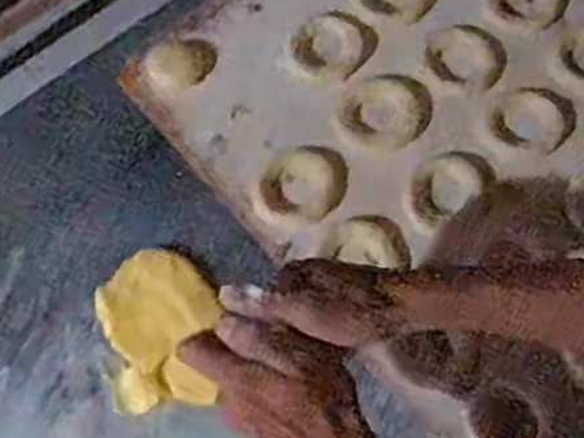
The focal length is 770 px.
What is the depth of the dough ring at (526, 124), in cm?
72.2
